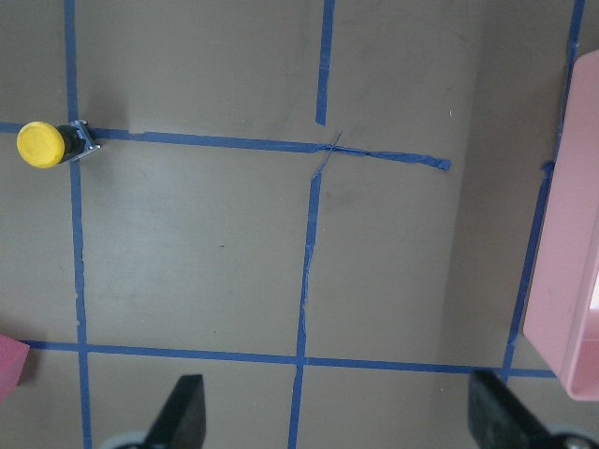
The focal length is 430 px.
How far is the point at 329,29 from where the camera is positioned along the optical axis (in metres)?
0.409

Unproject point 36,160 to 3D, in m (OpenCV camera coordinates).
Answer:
(-0.220, -0.055, 0.361)

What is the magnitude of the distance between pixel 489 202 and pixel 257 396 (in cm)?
33.5

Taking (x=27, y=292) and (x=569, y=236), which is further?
(x=27, y=292)

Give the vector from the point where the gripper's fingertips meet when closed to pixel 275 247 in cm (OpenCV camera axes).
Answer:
(-3.9, -3.5, 29.9)

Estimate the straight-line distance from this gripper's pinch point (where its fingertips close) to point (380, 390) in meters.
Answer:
0.376

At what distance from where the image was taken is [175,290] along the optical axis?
0.470 metres

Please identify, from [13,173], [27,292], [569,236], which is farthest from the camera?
[27,292]

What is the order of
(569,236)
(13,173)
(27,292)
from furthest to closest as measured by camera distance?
(27,292) → (13,173) → (569,236)

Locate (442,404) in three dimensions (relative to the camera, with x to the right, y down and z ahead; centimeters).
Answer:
(16.6, 20.9, 50.9)

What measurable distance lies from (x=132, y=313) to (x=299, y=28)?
0.344 meters

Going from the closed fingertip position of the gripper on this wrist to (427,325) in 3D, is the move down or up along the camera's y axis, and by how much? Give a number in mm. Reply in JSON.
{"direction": "down", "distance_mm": 54}

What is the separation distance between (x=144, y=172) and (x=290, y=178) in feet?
0.485

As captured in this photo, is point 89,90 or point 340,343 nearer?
point 89,90

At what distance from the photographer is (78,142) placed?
1.295 feet

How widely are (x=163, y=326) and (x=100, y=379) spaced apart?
101mm

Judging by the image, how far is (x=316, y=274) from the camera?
1.535 ft

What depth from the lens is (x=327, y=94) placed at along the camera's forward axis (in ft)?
1.387

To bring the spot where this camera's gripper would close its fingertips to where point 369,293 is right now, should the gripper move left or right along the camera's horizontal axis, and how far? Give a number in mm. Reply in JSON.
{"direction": "right", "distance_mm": 62}

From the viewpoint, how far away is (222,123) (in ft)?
1.406

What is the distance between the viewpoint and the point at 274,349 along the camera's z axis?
1.603 feet

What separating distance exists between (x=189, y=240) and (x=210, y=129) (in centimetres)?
11.8

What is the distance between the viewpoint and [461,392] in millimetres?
505

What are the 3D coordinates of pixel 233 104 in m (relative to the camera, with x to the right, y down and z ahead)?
(-0.066, -0.119, 0.424)

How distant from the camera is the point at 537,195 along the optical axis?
450 millimetres

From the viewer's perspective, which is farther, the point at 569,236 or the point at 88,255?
the point at 88,255

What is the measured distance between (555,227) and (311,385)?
310 millimetres
